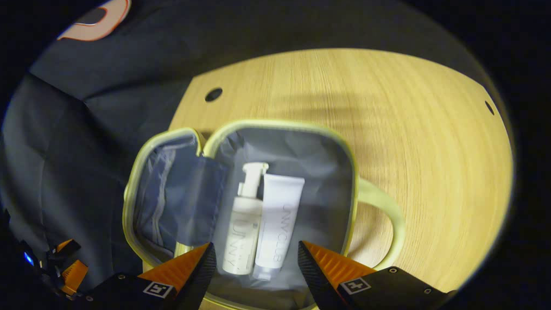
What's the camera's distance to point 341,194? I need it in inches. Somewhere near 7.8 in.
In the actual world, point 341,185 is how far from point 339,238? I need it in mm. The distance is about 73 mm.
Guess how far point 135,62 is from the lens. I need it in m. I'd say 0.300 m.
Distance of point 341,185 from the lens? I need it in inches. Approximately 8.0 in.
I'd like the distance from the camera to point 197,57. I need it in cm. Its depth is about 38.1 cm.
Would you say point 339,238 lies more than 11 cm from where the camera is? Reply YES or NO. YES.
